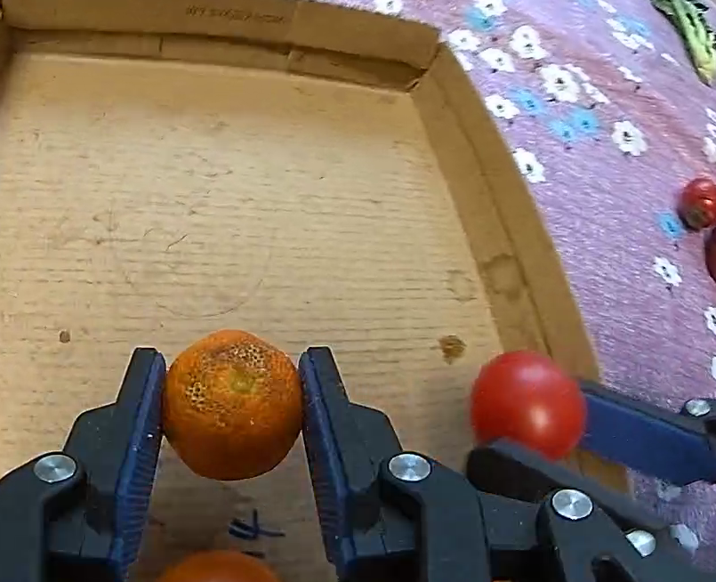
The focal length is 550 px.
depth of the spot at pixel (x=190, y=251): 17.2 centimeters
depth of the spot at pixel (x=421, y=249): 21.4 centimeters
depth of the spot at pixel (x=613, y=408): 13.5 centimeters
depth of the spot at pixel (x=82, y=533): 6.7 centimeters
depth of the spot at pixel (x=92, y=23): 18.4 centimeters
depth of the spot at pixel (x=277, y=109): 22.2 centimeters
